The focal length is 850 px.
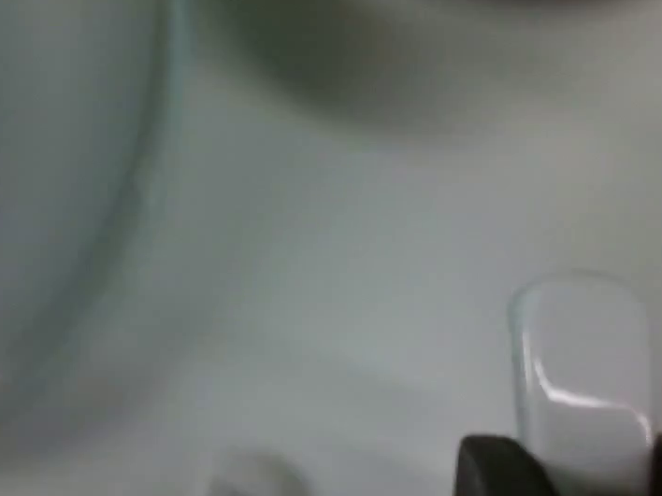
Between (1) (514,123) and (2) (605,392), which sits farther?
(1) (514,123)

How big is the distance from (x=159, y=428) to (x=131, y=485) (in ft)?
0.046

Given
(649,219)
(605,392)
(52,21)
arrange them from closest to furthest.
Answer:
(605,392)
(52,21)
(649,219)

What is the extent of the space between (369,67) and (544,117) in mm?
39

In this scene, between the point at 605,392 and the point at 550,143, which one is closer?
the point at 605,392

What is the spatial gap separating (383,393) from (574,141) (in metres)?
0.068

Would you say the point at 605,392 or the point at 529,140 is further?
the point at 529,140

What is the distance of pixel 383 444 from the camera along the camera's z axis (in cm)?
18.5

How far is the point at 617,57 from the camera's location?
0.188 meters

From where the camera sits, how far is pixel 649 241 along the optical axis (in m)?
0.189

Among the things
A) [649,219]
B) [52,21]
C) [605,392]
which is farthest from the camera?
[649,219]

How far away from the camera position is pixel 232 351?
0.183 metres

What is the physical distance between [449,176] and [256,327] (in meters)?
0.053

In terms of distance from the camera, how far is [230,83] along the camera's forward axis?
0.183 metres

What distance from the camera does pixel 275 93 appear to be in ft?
0.603

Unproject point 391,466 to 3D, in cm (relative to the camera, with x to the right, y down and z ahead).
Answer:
(1.3, 4.8, 18.5)

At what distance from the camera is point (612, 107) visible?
0.618 feet

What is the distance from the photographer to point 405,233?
186 mm

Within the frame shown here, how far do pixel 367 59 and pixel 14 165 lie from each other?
0.078 meters

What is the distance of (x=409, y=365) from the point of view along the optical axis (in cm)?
18.6

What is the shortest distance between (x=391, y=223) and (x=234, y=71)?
0.047 meters

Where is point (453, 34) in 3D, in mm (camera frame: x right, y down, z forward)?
(26, -45, 186)

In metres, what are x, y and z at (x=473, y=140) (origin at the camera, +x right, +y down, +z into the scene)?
(0.030, -0.023, 0.187)
